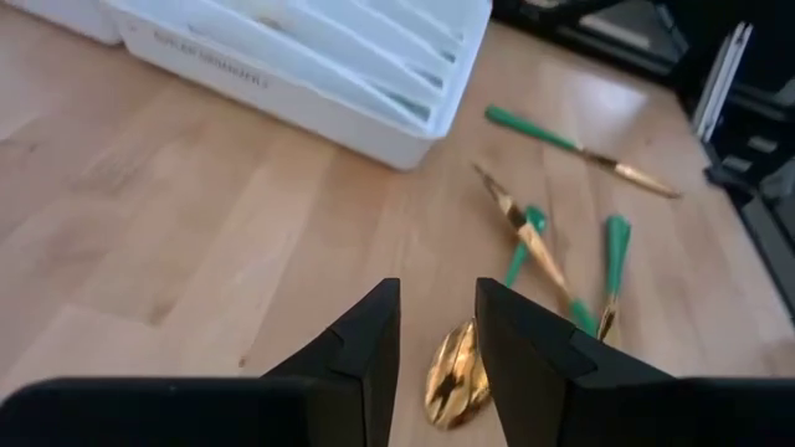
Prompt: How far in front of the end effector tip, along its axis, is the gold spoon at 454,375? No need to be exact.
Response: approximately 9 centimetres

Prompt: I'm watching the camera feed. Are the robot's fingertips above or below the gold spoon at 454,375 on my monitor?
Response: above

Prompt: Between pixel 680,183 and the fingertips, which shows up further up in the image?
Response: pixel 680,183

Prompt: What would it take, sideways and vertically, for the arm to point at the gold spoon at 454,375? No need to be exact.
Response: right: 2 centimetres / down: 10 centimetres

